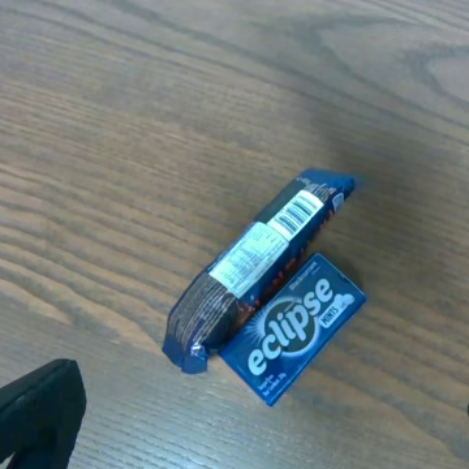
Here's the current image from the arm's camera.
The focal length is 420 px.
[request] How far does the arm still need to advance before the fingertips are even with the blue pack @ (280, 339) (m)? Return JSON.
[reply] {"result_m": 0.101}
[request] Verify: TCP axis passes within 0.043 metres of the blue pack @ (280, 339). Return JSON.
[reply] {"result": false}
